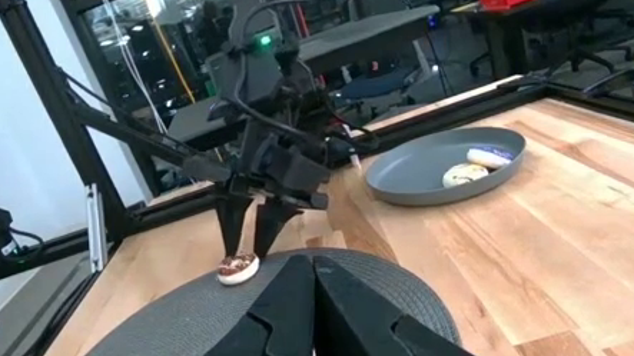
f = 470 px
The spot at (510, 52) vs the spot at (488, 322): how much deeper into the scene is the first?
About 2556 mm.
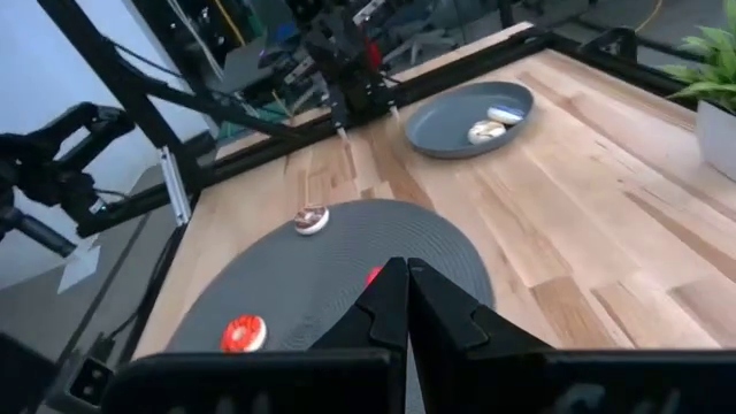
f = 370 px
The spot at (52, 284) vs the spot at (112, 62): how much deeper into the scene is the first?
About 1888 mm.
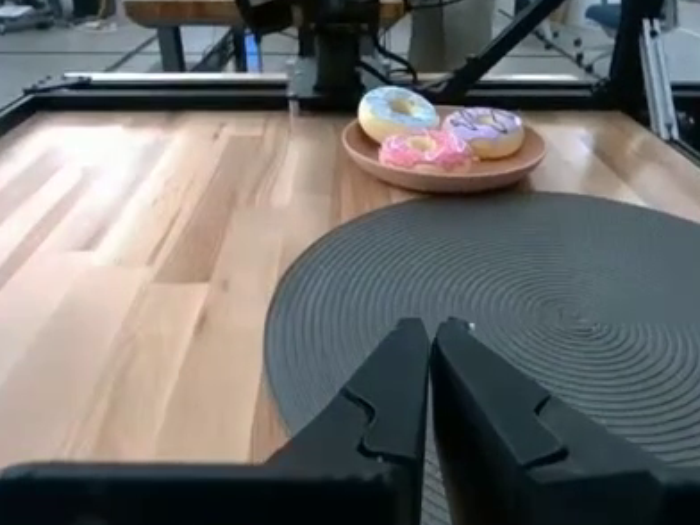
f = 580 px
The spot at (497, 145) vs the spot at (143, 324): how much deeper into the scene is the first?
About 188 mm.
